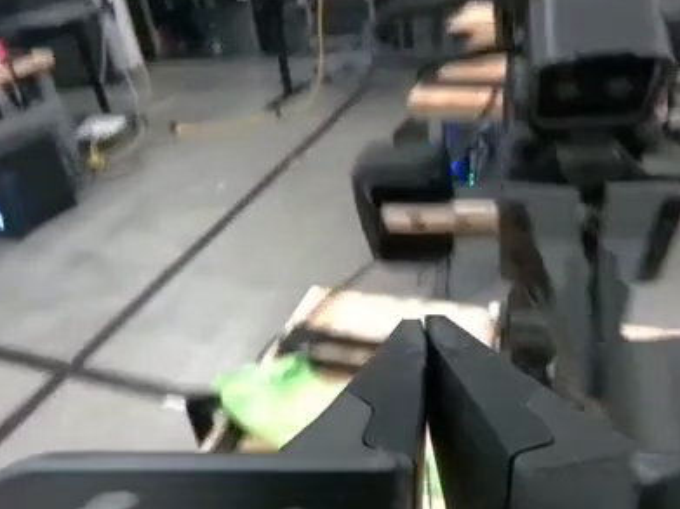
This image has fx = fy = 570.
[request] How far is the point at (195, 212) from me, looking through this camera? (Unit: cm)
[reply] Close to 313.2 cm.
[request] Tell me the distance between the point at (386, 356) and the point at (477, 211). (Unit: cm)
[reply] Looks like 16.7 cm.
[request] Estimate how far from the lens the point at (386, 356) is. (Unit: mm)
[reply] About 85 mm.
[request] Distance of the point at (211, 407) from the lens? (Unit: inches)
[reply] Roughly 30.7 in.
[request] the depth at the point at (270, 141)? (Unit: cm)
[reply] 386.9 cm or so.
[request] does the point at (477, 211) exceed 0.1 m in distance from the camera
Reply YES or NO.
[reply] YES
